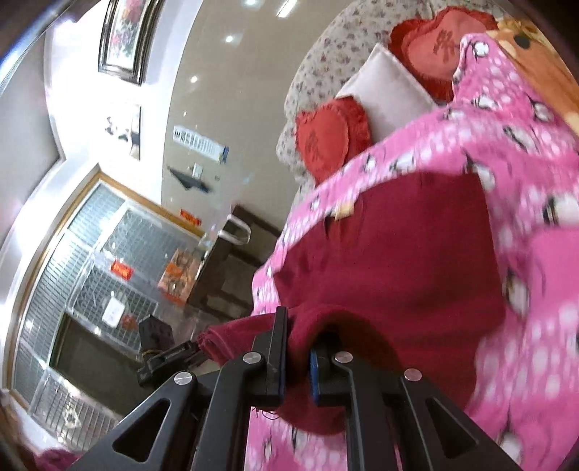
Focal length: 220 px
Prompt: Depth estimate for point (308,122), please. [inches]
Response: 29.3 in

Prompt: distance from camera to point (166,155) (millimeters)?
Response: 1665 mm

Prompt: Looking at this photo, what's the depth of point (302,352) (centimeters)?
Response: 8.3 cm

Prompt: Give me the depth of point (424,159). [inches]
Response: 9.0 in

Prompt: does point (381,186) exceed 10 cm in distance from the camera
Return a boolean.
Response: true

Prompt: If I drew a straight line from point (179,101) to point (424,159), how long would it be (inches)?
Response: 66.2 in

